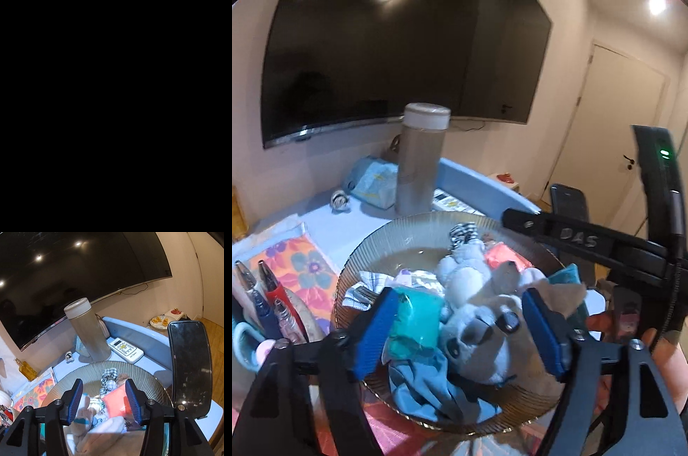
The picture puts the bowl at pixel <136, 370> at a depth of 20 cm.
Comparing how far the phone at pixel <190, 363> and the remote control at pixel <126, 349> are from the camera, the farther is the remote control.
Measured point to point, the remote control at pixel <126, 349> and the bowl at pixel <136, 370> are 14 cm apart.
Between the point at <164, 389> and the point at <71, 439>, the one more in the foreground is the point at <71, 439>.
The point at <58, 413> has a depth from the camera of 6 cm.
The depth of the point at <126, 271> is 38 cm.
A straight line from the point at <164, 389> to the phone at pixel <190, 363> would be 6 cm long.
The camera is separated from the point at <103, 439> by 8 cm.
